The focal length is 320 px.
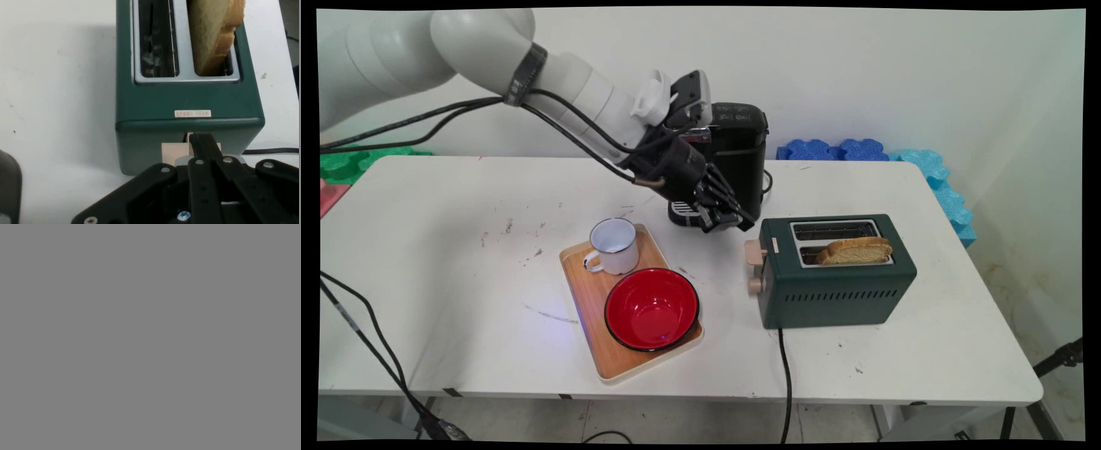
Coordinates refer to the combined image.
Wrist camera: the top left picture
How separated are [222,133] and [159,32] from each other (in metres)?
0.176

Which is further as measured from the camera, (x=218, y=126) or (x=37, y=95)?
(x=37, y=95)

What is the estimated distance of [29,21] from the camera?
49.6cm

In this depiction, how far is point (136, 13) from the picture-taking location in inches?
12.10

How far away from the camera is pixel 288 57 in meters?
0.481

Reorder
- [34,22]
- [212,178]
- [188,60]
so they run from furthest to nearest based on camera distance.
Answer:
[34,22]
[188,60]
[212,178]

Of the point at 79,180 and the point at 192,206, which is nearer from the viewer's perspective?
the point at 192,206

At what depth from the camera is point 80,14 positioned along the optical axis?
0.505m

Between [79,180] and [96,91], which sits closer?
[79,180]

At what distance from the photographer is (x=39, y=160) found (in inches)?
15.77

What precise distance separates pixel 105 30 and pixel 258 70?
23.7 cm

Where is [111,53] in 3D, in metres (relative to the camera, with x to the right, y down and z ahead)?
(-0.057, -0.087, 0.475)

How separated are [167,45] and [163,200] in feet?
0.826

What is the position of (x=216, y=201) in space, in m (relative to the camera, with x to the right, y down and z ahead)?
(0.023, 0.031, 0.110)

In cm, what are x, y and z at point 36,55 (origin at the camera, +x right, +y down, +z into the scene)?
(-16.5, -8.2, 46.9)

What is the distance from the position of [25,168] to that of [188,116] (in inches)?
9.50

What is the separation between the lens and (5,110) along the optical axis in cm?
43.0

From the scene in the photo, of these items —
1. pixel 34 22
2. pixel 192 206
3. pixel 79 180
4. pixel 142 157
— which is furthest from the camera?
pixel 34 22

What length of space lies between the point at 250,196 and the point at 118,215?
0.153 ft

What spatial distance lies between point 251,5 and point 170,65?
276 millimetres

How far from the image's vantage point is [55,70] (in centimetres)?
45.9

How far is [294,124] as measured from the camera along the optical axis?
432 millimetres

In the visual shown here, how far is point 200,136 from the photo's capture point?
0.623 ft
